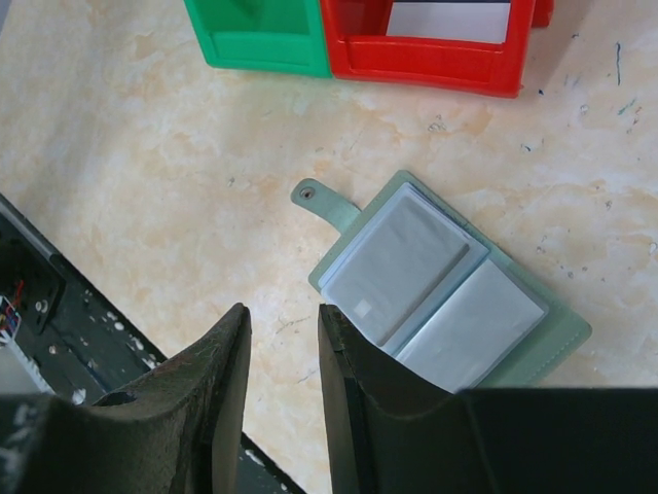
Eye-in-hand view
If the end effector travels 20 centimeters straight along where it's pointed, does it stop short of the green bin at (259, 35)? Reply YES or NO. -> YES
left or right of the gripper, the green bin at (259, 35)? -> Left
